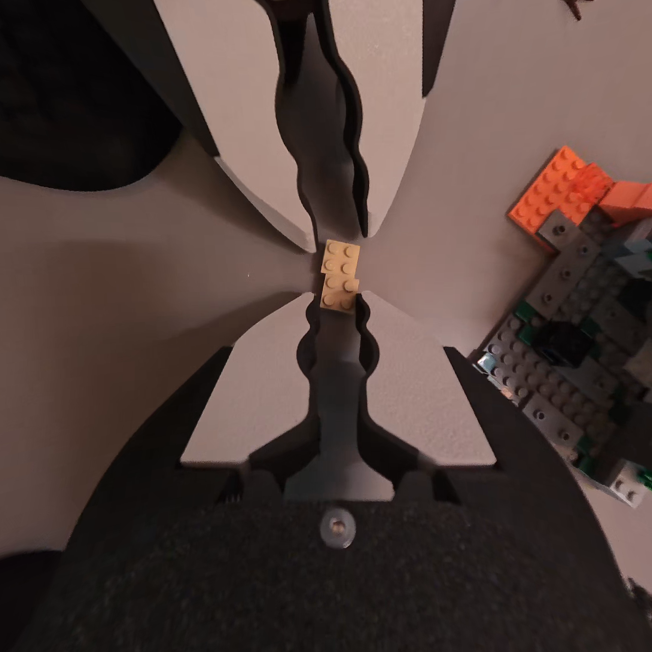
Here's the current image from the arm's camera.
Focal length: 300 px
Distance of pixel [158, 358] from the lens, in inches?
It's roughly 5.7 inches from the lens.
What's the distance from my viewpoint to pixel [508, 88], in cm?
Its depth is about 15.2 centimeters.
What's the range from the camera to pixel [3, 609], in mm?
I'd say 128 millimeters.
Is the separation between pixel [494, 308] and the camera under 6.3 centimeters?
No
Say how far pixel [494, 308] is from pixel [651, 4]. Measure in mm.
Best guess: 196 millimeters.
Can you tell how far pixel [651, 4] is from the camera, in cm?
I'd estimate 15.4 centimeters.
